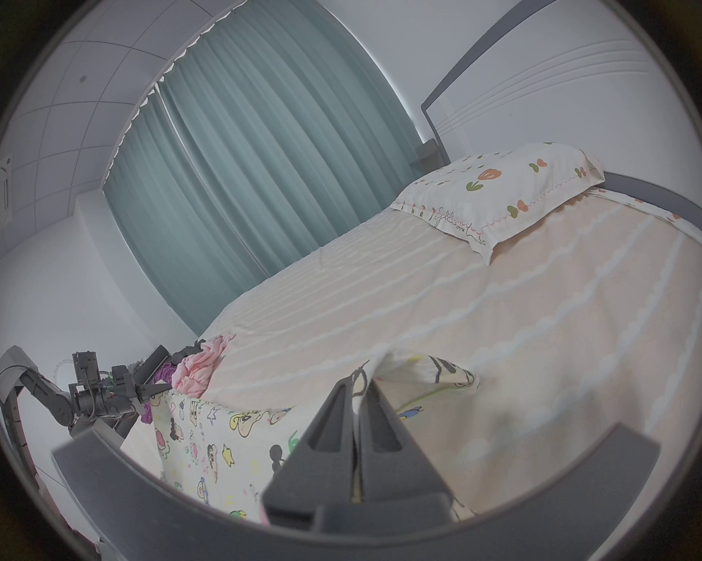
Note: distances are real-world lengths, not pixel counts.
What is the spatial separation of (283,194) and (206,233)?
0.839 meters

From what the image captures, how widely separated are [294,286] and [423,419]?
0.689m

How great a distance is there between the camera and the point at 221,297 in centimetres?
173.5

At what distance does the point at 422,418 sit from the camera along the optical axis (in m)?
0.143

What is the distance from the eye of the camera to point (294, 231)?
4.784 feet

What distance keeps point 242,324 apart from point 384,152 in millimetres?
1425

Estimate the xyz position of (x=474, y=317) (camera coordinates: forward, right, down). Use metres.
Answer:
(0.199, 0.147, 0.044)

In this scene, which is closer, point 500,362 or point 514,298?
point 500,362

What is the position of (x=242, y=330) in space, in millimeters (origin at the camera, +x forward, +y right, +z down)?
(650, -411, 189)

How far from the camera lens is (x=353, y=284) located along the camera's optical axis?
46.5 cm

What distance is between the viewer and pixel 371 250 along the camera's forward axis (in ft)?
1.970

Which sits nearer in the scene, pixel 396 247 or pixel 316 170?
pixel 396 247

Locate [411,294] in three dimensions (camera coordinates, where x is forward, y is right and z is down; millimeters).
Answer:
(307, 101, 22)

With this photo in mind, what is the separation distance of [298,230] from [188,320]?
2010mm

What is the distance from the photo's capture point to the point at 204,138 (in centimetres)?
108.2

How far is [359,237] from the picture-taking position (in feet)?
2.746

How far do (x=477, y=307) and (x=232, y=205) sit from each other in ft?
5.746

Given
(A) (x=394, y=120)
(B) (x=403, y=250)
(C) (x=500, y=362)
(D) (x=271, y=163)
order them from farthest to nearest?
(D) (x=271, y=163), (A) (x=394, y=120), (B) (x=403, y=250), (C) (x=500, y=362)

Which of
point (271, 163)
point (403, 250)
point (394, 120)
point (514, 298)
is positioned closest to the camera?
point (514, 298)

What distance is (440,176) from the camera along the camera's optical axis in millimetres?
612

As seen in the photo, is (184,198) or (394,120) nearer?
(394,120)

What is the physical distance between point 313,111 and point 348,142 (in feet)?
1.156

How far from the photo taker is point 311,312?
1.520 feet
